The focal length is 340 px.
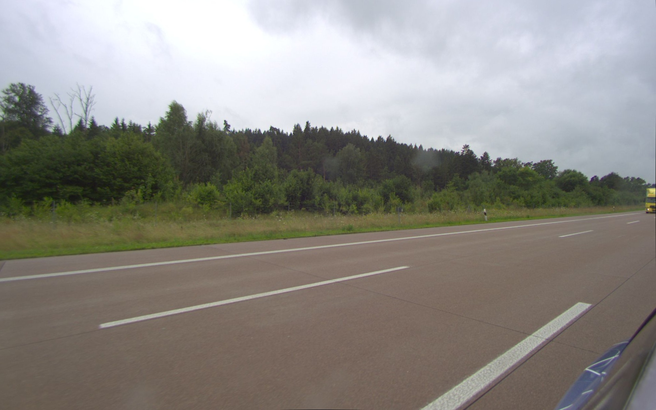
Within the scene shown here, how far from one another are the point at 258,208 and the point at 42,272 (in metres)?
27.2

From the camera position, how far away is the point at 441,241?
13.1 metres

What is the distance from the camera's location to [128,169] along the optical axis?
31486 mm

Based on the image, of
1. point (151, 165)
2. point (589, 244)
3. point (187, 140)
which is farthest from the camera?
point (187, 140)

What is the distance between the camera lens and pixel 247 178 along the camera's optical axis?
34782 mm

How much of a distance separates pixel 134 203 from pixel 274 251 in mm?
25566

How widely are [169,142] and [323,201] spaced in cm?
2256

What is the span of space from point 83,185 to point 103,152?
12.4 ft

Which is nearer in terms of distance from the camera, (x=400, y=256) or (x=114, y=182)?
(x=400, y=256)

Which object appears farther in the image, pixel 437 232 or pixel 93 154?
pixel 93 154

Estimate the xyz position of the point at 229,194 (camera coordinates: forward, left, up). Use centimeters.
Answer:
(3092, 860, 59)

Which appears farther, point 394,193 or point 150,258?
point 394,193

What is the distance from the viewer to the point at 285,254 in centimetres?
946

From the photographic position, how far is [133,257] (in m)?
8.74

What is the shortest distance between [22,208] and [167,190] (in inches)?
417

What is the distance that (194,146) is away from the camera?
45.5m

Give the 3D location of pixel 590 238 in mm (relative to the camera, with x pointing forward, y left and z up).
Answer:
(14430, -11360, -1527)

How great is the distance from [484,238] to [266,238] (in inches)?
350

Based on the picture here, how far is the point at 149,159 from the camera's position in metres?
32.7

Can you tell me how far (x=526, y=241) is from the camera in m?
13.1

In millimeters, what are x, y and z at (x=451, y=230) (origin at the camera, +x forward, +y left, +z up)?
(18034, -6776, -1490)

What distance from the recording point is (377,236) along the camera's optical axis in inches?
576

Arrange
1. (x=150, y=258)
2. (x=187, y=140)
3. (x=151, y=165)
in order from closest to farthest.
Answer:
(x=150, y=258), (x=151, y=165), (x=187, y=140)
